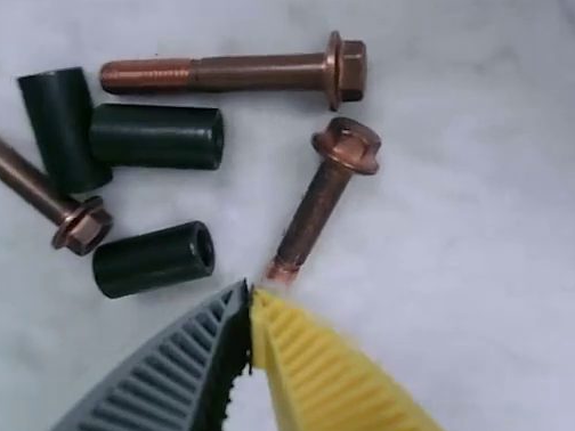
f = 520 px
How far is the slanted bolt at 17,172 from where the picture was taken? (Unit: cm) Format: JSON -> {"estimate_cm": 14.9}
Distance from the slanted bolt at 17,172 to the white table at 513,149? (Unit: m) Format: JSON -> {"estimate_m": 0.143}
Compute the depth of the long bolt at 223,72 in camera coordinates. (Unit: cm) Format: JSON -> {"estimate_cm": 13.4}
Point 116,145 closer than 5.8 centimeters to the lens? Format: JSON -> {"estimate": false}
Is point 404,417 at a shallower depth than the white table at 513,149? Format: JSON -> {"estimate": true}
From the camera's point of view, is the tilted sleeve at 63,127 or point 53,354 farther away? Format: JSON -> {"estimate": "point 53,354"}
